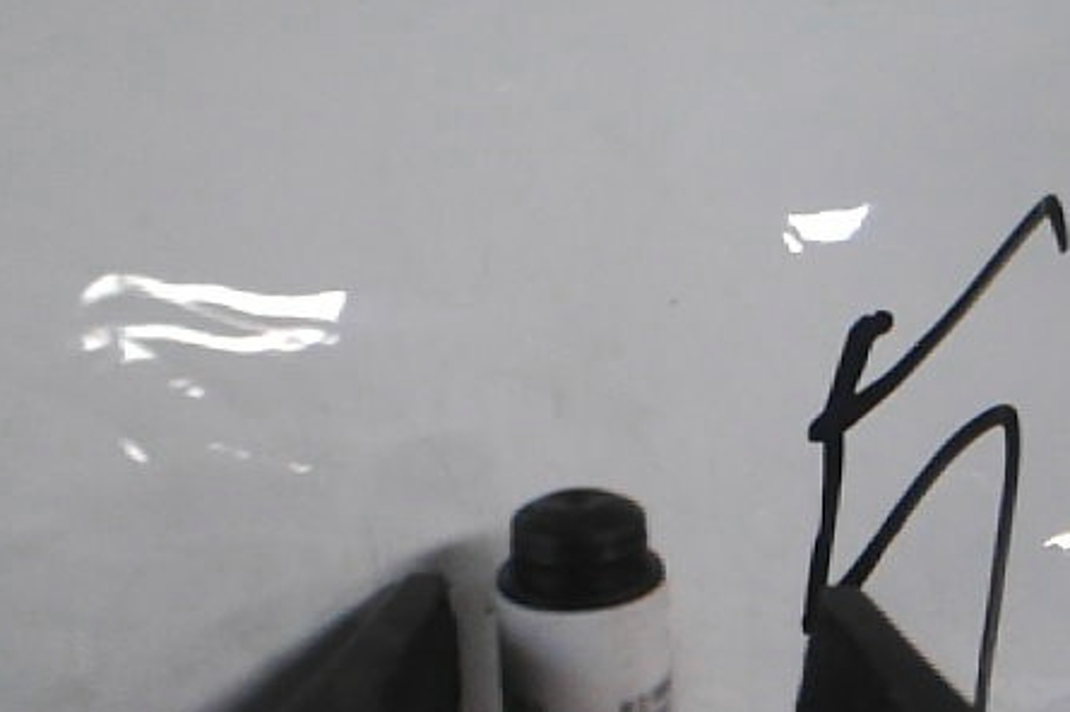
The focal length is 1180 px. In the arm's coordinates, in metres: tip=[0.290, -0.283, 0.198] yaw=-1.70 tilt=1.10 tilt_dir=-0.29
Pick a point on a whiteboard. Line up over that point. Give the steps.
Whiteboard: pixel (364, 176)
Where the gripper would land: (625, 669)
Error right in the picture ≈ -0.035 m
Error up in the picture ≈ 0.036 m
Picture right, in the arm's axes = (cos(yaw), sin(yaw)) = (cos(-1.70), sin(-1.70)) = (-0.129, -0.992)
Picture up, in the arm's axes = (-sin(yaw), cos(yaw)) = (0.992, -0.129)
Move = error right × picture right + error up × picture up = -0.035 × (-0.129, -0.992) + 0.036 × (0.992, -0.129) = (0.040, 0.030) m
Goal = tip + move = (0.290, -0.283) + (0.040, 0.030) = (0.330, -0.253) m
Length of the move = √(0.040² + 0.030²) = 0.050 m
Already lined up (within 0.02 m)? 0.050 ≥ 0.02, so no
